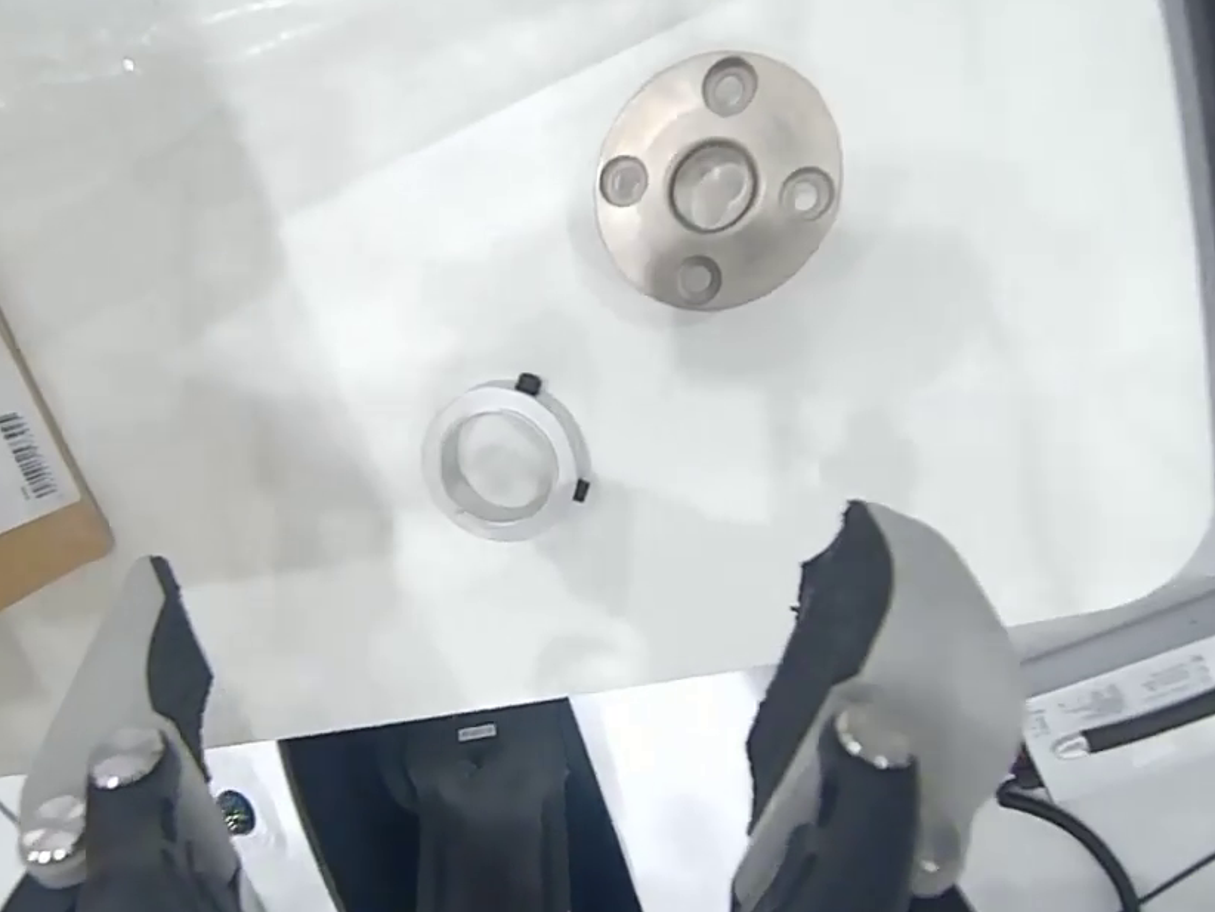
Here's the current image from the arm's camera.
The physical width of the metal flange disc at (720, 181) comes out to 2.2 in.
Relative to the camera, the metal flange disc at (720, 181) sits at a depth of 6.4 in.
